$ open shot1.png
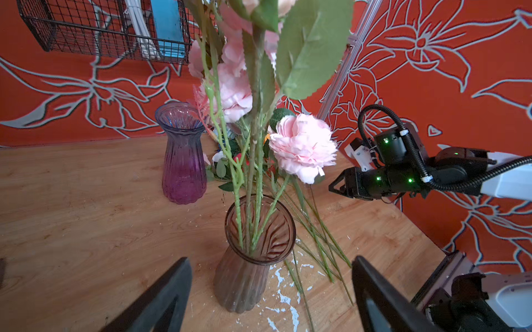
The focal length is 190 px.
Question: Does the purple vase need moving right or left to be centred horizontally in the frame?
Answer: right

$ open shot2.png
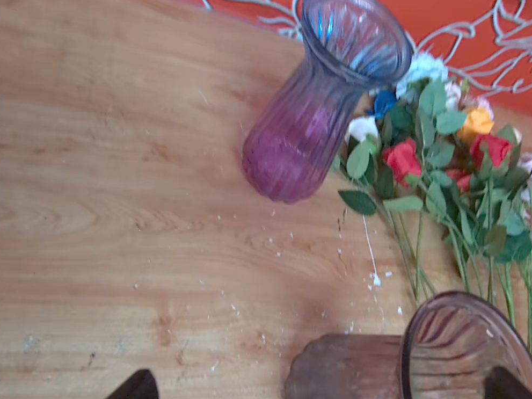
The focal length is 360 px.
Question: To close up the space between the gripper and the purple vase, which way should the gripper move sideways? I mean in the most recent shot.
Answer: right

